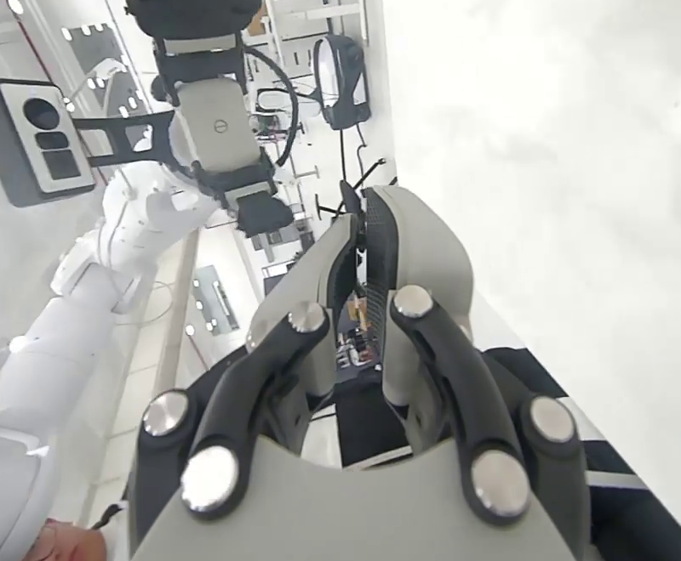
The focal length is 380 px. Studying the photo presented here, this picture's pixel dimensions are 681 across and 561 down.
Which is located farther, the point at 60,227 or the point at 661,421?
the point at 60,227

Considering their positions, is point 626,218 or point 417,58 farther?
point 417,58

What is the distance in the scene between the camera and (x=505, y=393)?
0.079 m

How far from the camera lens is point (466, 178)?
13.56 inches

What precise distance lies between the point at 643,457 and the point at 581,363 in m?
0.055

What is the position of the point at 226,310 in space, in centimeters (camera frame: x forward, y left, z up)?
(578.4, 163.8, -36.7)

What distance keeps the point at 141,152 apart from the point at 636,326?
318 mm

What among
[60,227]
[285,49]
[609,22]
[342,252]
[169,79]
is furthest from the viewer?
[60,227]

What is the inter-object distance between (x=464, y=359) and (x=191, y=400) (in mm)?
52

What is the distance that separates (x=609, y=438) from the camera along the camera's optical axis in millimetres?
261

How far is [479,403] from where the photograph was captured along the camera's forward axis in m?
0.070

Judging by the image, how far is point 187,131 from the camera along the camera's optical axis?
22.9cm

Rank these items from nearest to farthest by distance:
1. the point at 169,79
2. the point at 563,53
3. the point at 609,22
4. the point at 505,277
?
the point at 609,22
the point at 563,53
the point at 169,79
the point at 505,277

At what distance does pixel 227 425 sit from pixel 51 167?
22.5 centimetres

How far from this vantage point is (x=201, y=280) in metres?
5.731

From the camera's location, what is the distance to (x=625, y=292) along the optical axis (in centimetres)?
20.4

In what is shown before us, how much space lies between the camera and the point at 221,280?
5.670 meters

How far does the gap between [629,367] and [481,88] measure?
0.215 m

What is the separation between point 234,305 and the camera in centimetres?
576.2

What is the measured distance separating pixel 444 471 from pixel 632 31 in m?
0.200

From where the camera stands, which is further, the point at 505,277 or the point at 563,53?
the point at 505,277

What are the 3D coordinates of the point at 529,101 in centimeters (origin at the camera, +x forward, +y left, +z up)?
(22.6, -12.5, 11.9)

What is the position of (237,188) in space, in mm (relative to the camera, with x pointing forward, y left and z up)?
(239, 66, 61)
